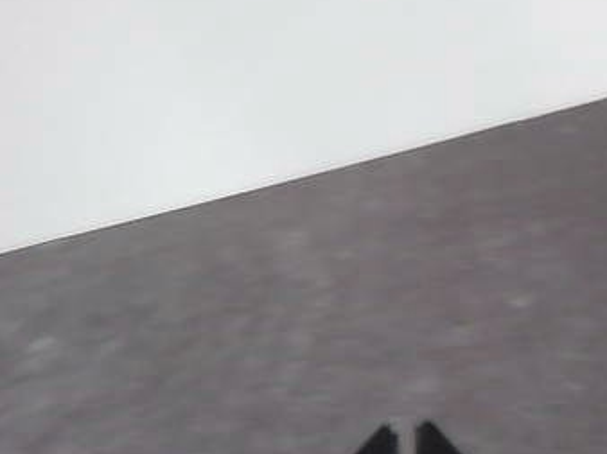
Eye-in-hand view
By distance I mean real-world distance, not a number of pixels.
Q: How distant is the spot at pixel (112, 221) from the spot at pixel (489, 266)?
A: 46.2 cm.
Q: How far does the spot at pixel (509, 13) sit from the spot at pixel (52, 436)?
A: 49.2 cm.
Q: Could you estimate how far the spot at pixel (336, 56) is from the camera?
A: 73.9 cm.
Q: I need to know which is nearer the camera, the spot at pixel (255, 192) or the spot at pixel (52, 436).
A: The spot at pixel (52, 436).
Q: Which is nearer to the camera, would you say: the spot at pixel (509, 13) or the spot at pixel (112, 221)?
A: The spot at pixel (509, 13).
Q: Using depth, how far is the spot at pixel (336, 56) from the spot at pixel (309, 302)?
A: 25.0 cm.
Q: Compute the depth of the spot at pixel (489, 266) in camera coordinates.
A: 55.8 cm.
